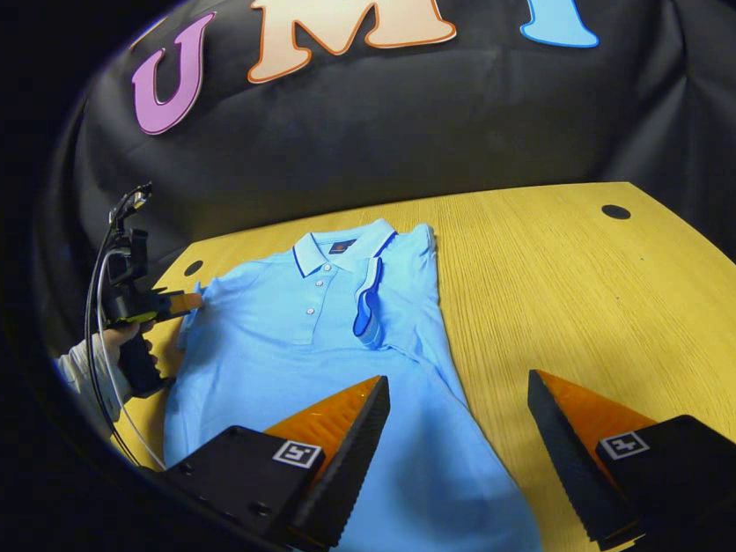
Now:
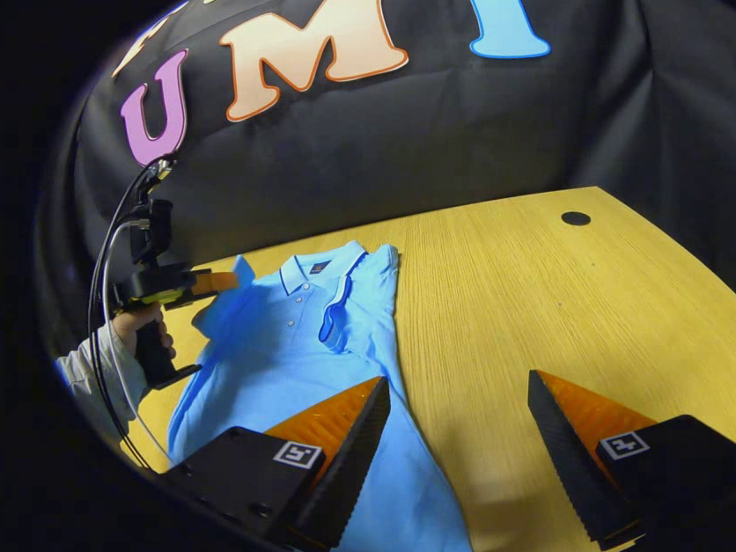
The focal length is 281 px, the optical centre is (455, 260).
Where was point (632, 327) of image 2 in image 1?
[685, 324]
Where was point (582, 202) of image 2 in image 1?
[619, 196]
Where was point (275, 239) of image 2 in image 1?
[289, 214]
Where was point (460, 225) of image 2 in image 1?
[498, 210]
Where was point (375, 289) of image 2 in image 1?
[413, 273]
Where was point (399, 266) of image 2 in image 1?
[437, 249]
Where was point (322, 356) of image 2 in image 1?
[353, 352]
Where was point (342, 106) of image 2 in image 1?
[380, 74]
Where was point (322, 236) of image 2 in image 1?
[340, 213]
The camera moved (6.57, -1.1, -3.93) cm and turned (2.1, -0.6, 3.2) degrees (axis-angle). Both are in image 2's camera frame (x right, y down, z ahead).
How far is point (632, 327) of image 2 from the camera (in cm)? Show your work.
Same point in image 1: (685, 324)
Lens distortion: too large to triangulate
Estimated depth ~ 26.2 cm
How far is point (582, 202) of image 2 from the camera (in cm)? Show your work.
Same point in image 1: (619, 196)
Lens distortion: too large to triangulate
Estimated depth ~ 53.1 cm
